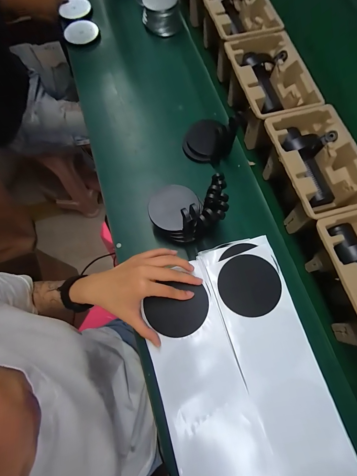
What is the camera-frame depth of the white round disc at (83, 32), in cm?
67.6
